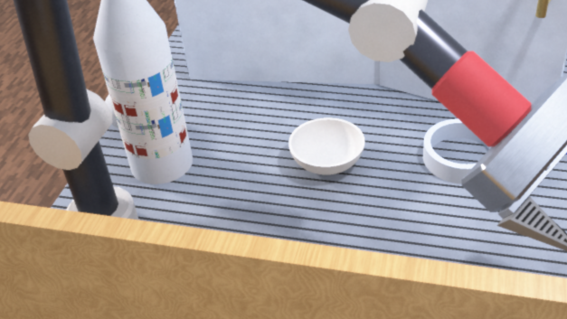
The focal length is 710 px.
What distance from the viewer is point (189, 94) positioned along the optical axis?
38.70 inches

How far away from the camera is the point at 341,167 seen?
0.808m

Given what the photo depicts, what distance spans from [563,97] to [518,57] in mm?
278

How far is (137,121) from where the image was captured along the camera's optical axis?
0.787m

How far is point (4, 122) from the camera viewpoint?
7.765 feet

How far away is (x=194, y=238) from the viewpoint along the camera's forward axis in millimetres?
513

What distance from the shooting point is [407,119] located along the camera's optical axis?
906 mm

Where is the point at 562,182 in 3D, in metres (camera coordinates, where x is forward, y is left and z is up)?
(0.800, -0.319, -0.026)

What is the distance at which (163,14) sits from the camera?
2.843 metres

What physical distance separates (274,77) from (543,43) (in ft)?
1.190

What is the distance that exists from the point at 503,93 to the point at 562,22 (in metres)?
0.267

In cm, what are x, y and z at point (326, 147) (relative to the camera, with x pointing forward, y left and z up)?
(87.0, -5.3, 1.4)

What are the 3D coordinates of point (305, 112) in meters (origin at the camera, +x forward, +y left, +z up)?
(0.933, -0.029, 0.062)

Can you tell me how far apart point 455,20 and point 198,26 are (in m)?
0.339

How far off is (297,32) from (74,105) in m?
0.362

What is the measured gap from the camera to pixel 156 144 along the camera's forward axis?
810 mm

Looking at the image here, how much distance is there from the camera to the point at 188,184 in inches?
33.23
